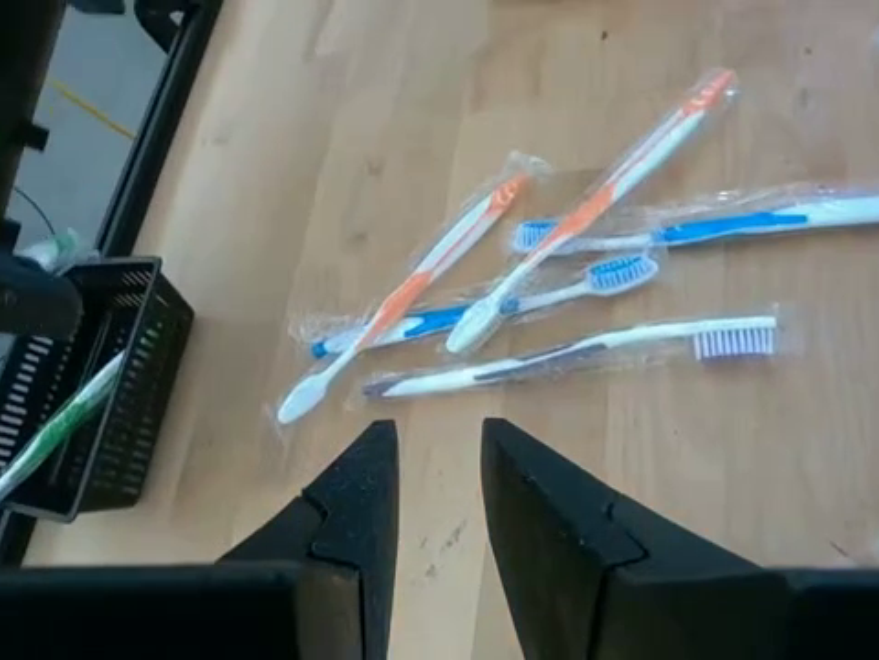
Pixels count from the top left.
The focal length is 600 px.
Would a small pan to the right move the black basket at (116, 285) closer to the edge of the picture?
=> Yes.
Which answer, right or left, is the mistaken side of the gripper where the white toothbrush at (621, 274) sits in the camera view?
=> Left.
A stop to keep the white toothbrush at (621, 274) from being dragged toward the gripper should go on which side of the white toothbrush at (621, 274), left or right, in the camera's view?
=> Left.
